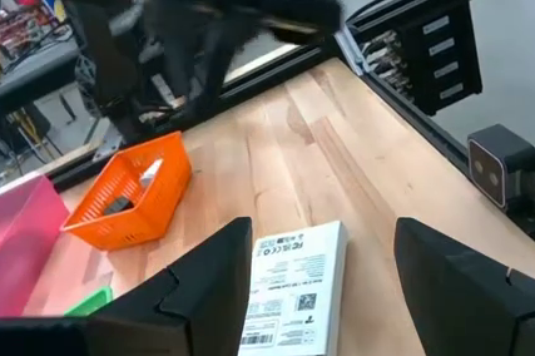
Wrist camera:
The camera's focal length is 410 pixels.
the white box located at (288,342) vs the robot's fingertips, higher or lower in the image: Lower.
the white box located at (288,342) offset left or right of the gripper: 10 mm to the left.
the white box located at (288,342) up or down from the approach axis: Down.
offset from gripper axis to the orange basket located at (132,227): 181 mm to the left, then 160 mm down.
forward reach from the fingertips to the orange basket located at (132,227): 294 mm.
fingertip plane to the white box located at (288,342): 113 mm.
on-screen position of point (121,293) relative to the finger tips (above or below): Below.
